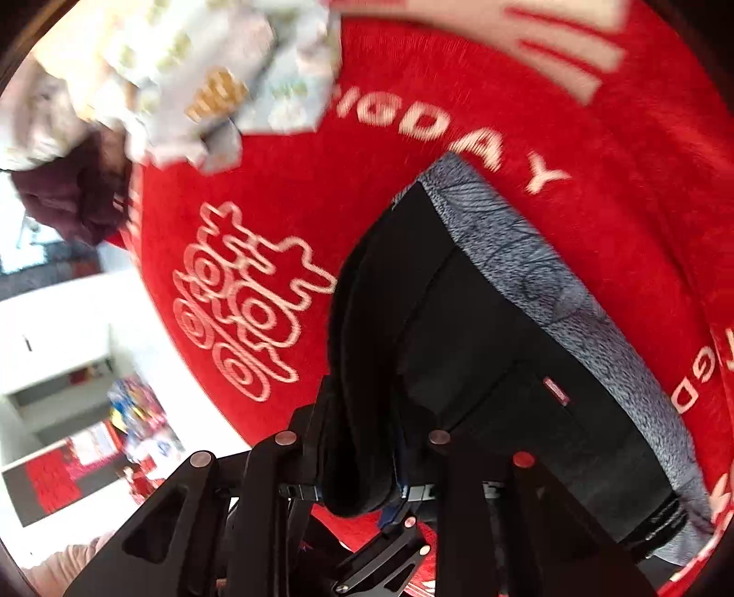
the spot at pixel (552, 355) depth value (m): 0.133
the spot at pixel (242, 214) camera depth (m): 0.211
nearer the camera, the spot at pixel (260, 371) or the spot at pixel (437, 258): spot at pixel (437, 258)
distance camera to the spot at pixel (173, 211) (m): 0.251
